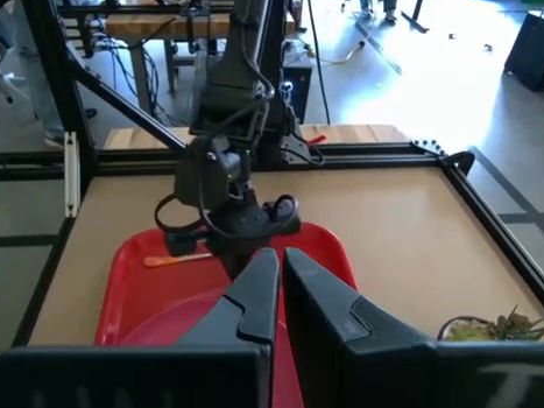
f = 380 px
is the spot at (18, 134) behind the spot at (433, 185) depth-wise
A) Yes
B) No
A
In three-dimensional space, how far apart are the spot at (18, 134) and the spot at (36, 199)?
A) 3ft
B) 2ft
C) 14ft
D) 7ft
A
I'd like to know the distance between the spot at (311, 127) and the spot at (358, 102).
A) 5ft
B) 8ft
B
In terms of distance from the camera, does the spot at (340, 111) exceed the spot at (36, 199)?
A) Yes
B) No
A
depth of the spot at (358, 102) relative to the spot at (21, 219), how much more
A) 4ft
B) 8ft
A
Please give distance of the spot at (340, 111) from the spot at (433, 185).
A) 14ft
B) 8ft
B
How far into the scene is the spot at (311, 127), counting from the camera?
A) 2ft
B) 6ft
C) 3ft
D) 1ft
C
